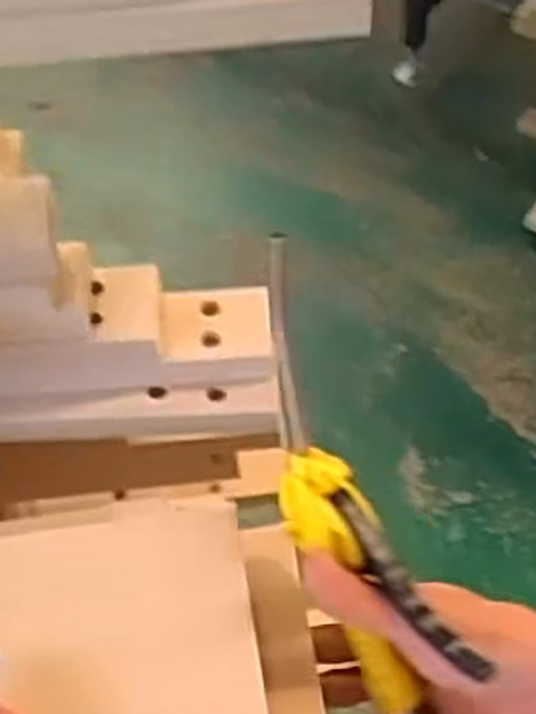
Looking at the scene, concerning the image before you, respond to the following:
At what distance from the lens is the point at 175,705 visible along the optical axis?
0.434 metres

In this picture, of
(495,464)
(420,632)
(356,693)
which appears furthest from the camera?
(495,464)

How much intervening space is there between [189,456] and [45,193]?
18.4 cm

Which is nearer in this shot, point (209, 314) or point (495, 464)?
point (209, 314)

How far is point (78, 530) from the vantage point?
490 mm

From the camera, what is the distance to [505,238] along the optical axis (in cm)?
218.5

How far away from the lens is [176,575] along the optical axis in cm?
46.9

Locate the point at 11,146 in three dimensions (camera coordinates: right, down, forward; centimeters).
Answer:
(-23.8, -19.1, 109.9)

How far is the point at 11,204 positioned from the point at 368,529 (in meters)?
0.235

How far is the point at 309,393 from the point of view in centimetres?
187.5

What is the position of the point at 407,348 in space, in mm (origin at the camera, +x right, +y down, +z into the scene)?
(257, -12, 1995)

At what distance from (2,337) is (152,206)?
5.531 ft

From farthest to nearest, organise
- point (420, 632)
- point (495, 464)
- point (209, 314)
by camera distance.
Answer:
point (495, 464), point (209, 314), point (420, 632)

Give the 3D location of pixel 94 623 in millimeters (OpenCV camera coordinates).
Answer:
(-75, 115, 459)

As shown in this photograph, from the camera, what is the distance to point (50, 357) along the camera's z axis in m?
0.570

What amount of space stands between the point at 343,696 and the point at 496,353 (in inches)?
60.01

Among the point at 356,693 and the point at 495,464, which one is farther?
the point at 495,464

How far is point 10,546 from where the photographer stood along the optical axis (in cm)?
48.4

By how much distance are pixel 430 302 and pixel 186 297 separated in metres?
1.509

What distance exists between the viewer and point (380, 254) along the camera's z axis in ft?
6.970

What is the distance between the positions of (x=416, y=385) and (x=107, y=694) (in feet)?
5.066

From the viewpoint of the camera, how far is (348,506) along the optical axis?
456 millimetres
